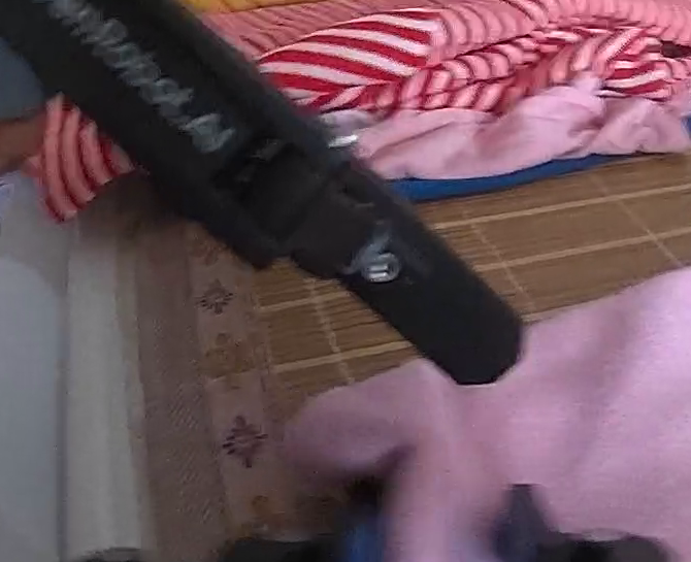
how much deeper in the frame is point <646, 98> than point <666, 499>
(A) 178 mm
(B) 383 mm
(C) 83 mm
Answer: A
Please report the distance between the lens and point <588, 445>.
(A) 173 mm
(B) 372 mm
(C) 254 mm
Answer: A
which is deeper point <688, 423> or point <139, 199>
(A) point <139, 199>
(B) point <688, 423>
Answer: A
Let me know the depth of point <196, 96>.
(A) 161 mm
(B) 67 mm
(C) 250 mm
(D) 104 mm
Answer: D
